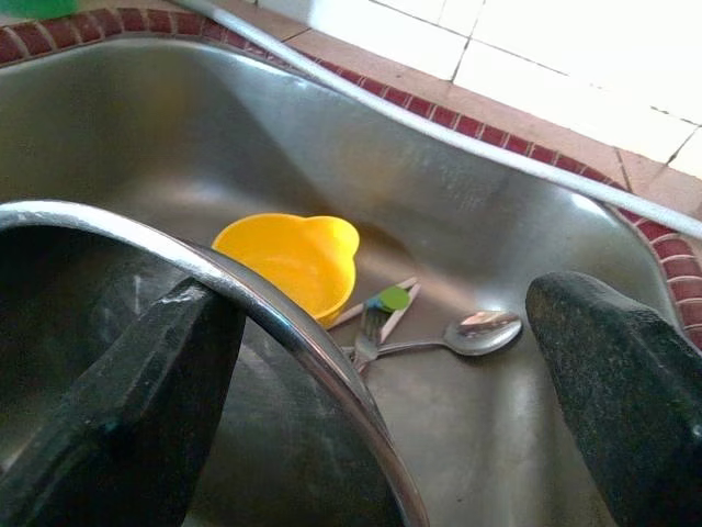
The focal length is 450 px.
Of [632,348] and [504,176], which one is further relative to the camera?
[504,176]

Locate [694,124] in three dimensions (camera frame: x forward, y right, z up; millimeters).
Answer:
(336, 263, 101)

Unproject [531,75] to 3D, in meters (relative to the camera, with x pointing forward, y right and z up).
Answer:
(0.349, 0.144, 0.144)

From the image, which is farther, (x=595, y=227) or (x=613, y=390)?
(x=595, y=227)

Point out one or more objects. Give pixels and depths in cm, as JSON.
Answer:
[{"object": "yellow cup", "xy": [291, 258], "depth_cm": 33.5}, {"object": "fork", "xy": [366, 329], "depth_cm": 34.3}, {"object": "spoon", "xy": [477, 329], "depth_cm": 35.1}]

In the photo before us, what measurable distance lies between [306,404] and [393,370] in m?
0.227

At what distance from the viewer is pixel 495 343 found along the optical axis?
343 mm

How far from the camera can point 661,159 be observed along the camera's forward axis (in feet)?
1.160

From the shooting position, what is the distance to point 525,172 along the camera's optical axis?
29.6cm

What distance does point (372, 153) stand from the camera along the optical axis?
1.091 ft

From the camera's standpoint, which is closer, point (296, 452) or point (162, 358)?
point (162, 358)

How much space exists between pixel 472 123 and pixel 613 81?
12.2 cm

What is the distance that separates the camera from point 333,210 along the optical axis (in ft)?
1.224

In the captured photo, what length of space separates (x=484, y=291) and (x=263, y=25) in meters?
0.276

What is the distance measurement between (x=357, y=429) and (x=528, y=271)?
292 mm

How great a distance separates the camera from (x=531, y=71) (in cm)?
34.8

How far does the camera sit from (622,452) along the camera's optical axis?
69mm

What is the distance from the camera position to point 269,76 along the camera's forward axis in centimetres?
32.4
